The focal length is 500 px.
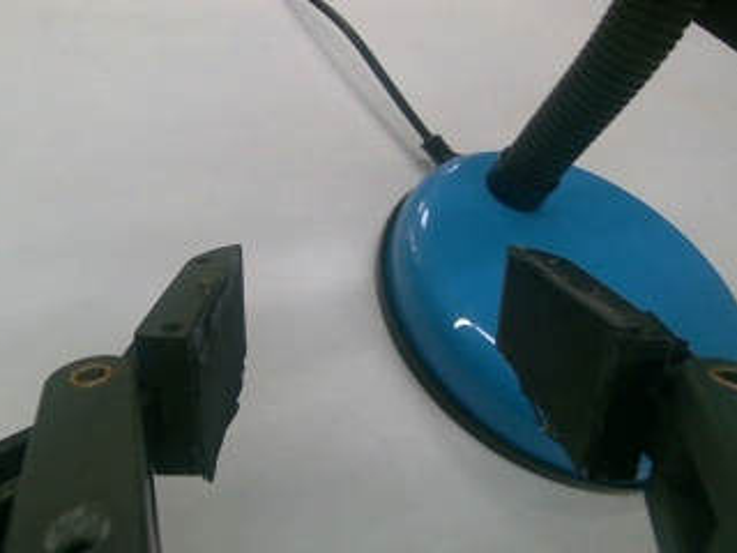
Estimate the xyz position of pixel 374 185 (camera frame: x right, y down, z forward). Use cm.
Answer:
(0.2, -4.0, 22.4)

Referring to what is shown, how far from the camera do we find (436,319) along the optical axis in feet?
0.527

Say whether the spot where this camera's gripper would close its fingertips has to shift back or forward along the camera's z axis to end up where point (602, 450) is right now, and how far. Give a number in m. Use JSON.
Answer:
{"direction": "back", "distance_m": 0.034}

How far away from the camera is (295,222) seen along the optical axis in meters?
0.196

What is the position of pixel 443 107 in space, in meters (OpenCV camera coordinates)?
(0.041, -0.094, 0.283)

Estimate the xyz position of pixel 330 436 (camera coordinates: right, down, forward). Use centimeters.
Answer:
(-1.1, 4.7, 14.6)

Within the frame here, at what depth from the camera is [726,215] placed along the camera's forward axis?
295 millimetres

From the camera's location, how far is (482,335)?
0.157 m

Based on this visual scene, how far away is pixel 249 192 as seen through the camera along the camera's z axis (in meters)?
0.199

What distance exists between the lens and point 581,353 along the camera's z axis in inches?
3.22

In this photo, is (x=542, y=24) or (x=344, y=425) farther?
(x=542, y=24)

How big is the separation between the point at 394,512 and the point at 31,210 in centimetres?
15.4

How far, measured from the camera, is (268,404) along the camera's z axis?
14.6 centimetres

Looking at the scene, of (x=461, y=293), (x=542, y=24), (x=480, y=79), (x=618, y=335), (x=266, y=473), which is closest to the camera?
(x=618, y=335)

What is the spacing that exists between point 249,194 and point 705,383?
6.51 inches

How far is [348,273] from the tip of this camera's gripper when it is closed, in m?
0.076

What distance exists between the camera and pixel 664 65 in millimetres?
415

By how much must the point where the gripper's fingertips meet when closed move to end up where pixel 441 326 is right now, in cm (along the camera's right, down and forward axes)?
(2.3, 1.3, 4.8)

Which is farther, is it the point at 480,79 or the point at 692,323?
the point at 480,79

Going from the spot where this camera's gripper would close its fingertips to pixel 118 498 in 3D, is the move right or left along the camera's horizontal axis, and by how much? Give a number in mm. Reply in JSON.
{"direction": "left", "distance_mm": 24}

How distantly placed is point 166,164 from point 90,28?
4.26 inches

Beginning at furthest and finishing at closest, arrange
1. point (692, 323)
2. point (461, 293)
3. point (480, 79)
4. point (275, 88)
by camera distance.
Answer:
point (480, 79), point (275, 88), point (692, 323), point (461, 293)

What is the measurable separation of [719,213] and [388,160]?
0.194 m

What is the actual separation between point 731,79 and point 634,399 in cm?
48.2

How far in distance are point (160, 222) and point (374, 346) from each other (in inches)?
3.52

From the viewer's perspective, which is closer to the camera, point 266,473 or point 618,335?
point 618,335

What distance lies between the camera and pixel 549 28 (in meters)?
0.400
